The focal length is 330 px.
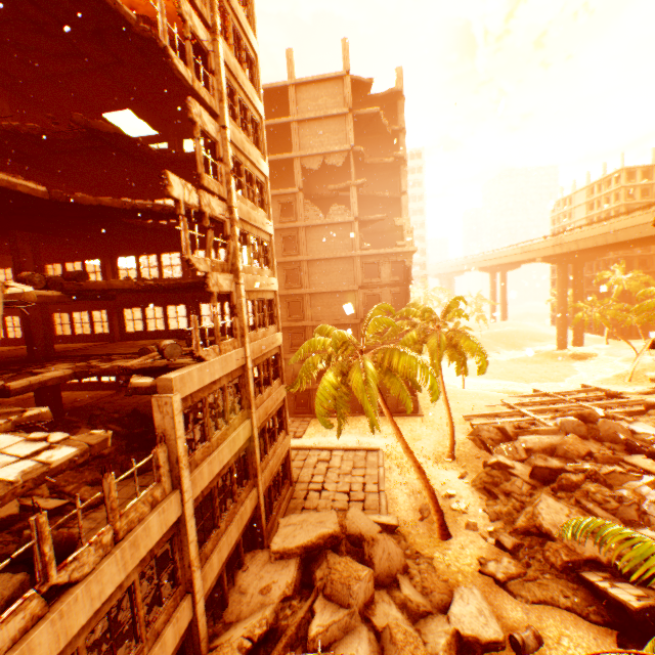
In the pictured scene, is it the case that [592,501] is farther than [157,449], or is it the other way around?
[592,501]

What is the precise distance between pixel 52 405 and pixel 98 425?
6.27 m

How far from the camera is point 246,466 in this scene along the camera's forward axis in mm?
13969

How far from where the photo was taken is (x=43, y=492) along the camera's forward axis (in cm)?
838

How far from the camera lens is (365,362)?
1454cm

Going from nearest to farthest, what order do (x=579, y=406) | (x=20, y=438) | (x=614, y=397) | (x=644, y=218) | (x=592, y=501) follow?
(x=20, y=438) → (x=592, y=501) → (x=579, y=406) → (x=614, y=397) → (x=644, y=218)

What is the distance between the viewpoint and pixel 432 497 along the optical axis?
15156 mm

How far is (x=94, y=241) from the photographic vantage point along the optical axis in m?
17.7

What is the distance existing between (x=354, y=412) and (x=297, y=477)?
12350mm

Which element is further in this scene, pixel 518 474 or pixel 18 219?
pixel 518 474

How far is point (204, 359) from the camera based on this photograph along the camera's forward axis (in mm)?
10578

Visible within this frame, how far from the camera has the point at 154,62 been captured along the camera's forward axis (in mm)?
12594

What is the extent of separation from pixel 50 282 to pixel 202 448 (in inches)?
307

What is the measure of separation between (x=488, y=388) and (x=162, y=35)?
47466 mm

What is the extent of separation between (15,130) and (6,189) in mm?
4421

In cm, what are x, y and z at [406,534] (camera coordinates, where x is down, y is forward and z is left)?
(982, 1552, -376)

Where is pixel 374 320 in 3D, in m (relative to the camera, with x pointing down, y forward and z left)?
(-0.32, 15.59, -2.22)

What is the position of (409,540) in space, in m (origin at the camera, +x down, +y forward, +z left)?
(9.86, 15.13, -3.81)

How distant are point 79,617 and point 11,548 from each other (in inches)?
88.2

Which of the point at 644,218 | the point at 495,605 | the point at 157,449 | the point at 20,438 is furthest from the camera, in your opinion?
the point at 644,218

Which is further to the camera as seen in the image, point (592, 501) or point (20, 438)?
point (592, 501)

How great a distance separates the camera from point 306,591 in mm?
11242

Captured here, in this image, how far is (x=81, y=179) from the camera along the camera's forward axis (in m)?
16.8
